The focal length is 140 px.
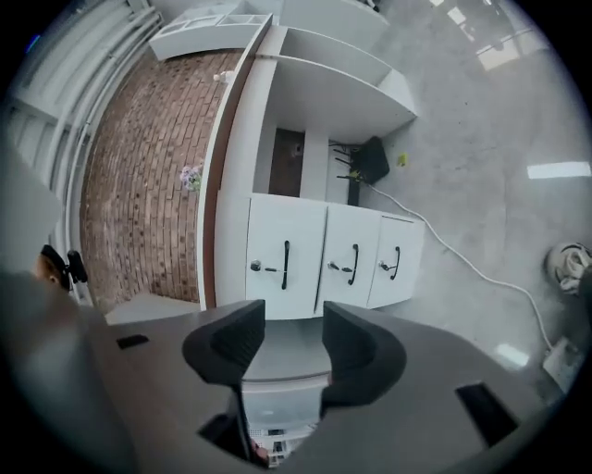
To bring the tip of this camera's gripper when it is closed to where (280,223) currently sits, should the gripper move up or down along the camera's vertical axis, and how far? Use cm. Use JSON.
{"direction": "up", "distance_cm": 7.7}

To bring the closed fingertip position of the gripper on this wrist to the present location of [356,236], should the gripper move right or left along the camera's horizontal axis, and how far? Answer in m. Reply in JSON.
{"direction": "right", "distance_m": 0.176}

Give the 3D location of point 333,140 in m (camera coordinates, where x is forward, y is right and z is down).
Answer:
(0.782, 0.251, -0.602)

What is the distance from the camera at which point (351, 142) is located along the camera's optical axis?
30.26 inches

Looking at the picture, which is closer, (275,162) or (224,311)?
(224,311)

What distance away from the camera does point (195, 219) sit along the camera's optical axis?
2.483 feet

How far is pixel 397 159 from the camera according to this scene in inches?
22.39

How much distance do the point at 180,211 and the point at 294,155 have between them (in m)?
0.802

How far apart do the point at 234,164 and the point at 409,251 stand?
0.621m

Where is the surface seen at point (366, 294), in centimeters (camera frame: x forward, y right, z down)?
(39.3, 22.9, 19.2)

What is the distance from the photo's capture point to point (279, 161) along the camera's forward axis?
80.0cm

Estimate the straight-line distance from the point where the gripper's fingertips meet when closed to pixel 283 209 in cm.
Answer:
23.3

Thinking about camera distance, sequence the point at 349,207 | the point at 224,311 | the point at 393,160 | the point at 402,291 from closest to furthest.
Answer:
the point at 224,311 < the point at 349,207 < the point at 402,291 < the point at 393,160

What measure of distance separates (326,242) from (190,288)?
3.142ft

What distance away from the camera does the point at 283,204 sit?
1.021ft

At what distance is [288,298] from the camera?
12.95 inches

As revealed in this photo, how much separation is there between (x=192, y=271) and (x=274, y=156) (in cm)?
89.4

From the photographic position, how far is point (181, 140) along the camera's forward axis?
2.223 feet

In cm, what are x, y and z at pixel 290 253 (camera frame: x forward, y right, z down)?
(32.0, -0.8, 4.4)

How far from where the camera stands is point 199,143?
0.710 metres

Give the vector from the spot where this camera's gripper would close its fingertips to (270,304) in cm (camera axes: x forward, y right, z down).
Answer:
(21.6, -5.2, 12.0)

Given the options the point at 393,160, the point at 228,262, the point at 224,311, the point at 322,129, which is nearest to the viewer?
the point at 224,311

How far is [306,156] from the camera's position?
729 mm

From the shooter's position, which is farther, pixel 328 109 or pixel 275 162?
pixel 275 162

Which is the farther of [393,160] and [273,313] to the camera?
[393,160]

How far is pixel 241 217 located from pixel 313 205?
167mm

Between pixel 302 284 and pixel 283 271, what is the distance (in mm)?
61
